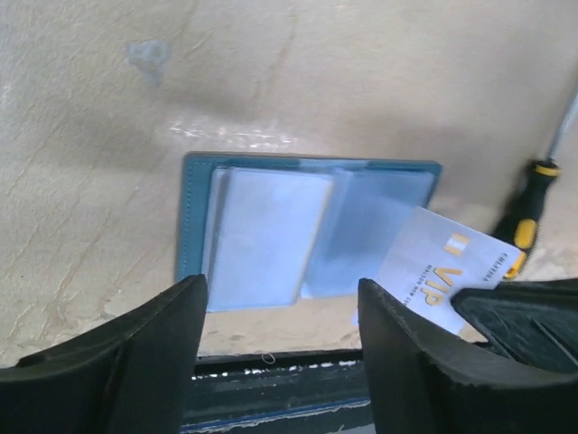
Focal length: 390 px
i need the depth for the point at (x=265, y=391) 317 millimetres from the camera.
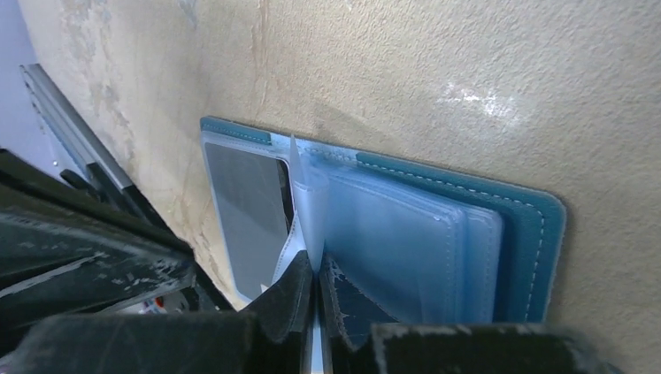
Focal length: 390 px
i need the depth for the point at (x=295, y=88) 132 millimetres from the camera.
